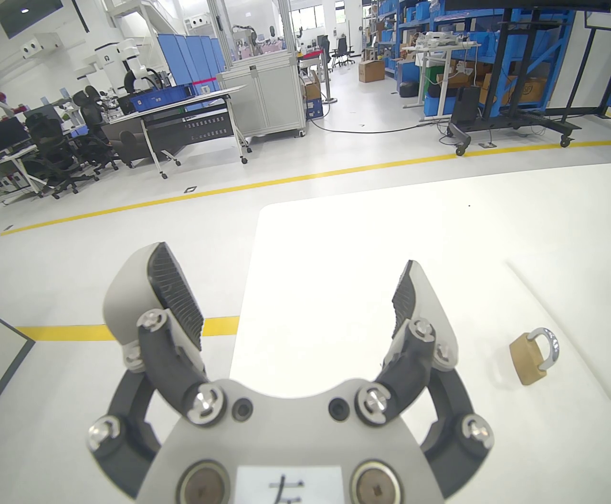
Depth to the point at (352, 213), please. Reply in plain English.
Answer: From the viewpoint of this photo, the point at (352, 213) is 46 centimeters away.
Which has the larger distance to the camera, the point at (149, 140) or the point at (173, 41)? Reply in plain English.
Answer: Seen from the camera, of the point at (149, 140) and the point at (173, 41) the further one is the point at (173, 41).
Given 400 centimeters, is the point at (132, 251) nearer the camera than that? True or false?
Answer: True
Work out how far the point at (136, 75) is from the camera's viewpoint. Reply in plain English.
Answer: The z-distance from the camera to the point at (136, 75) is 281 centimeters.
